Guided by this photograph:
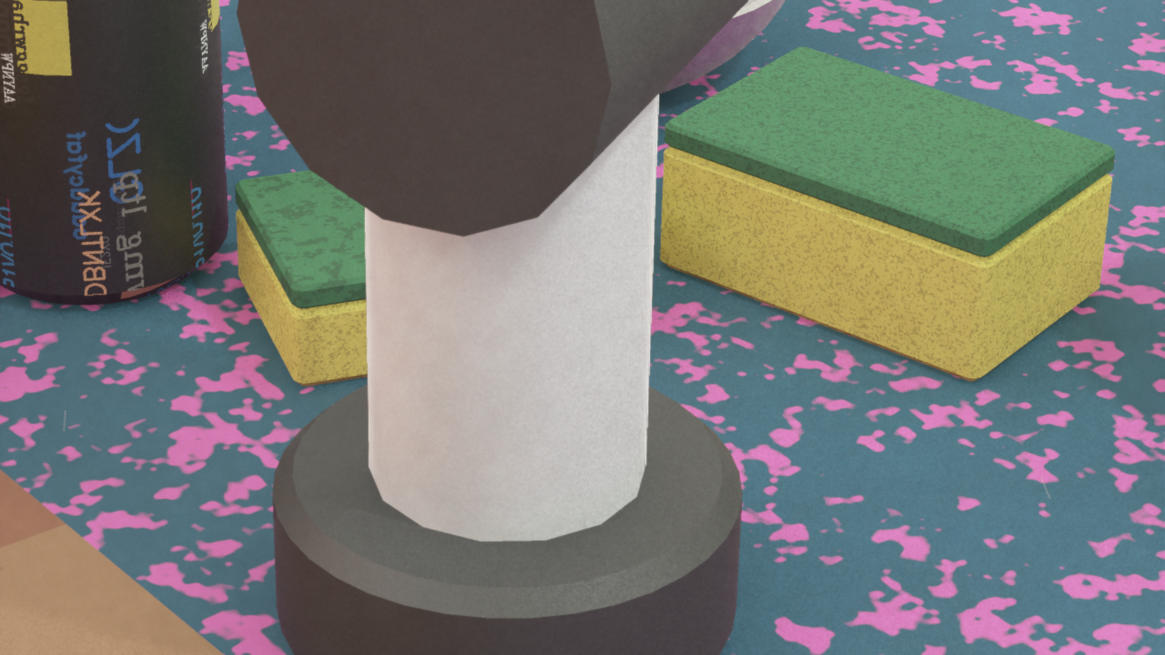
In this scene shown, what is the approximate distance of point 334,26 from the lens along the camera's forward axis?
0.532 metres

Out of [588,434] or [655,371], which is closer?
[588,434]

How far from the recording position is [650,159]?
568mm

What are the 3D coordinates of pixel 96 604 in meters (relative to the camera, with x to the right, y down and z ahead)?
(-0.098, 0.056, 0.626)

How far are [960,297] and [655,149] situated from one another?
14.6 cm

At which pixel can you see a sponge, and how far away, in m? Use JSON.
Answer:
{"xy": [886, 209], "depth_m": 0.703}

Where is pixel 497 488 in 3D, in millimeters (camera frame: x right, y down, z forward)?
(-16, 30, 581)

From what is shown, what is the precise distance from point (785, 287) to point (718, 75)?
133 millimetres

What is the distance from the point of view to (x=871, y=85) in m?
0.756

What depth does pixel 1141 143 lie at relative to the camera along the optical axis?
2.686 ft

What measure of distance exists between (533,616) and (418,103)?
102mm

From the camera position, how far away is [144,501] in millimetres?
660

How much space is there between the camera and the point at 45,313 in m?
0.729

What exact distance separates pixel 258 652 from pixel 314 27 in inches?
5.58

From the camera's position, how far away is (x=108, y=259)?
0.721m

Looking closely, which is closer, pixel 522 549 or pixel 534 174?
pixel 534 174

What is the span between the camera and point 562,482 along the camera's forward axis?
583 millimetres
